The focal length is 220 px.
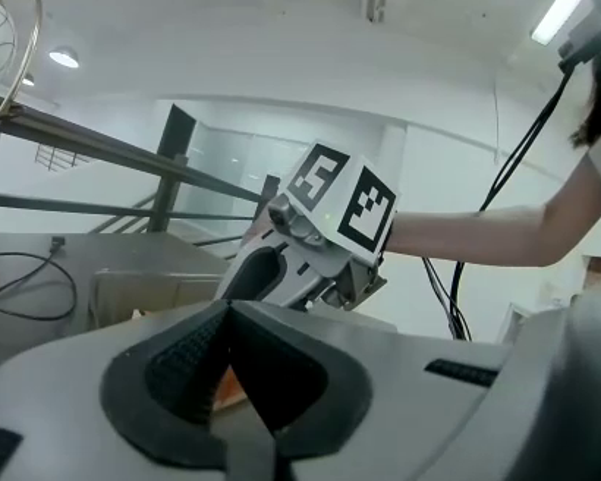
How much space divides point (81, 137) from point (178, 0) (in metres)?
3.501

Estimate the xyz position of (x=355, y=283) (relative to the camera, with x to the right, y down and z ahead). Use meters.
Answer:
(0.045, 0.035, 0.190)

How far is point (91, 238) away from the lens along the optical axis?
0.381m

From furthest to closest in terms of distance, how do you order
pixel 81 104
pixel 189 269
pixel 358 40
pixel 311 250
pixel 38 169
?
pixel 81 104
pixel 38 169
pixel 358 40
pixel 189 269
pixel 311 250

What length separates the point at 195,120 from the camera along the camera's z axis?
3.818 metres

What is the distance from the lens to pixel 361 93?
6.710ft

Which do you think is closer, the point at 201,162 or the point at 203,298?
the point at 203,298

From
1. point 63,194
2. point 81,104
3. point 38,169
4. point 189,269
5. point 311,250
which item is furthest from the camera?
point 81,104

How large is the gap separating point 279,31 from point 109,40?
334.9cm

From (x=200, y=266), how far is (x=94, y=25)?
4828 mm

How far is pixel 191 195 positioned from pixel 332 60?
3.475 m

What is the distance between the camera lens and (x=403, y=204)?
219.2cm

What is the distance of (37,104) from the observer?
6.510 feet

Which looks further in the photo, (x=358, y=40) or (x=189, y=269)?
(x=358, y=40)

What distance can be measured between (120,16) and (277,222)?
4639 millimetres

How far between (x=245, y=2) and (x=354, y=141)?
273.9 cm

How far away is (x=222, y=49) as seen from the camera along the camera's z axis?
82.25 inches

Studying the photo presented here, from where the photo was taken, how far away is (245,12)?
6.474 ft

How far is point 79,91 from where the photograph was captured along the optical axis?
2266 millimetres

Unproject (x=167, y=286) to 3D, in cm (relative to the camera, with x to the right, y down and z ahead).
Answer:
(-15.3, 6.2, 23.5)

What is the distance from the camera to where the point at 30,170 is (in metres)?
2.157

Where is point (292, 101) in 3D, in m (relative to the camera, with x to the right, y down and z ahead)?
(-0.015, -1.489, 2.141)

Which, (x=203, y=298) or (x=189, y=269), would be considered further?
(x=189, y=269)
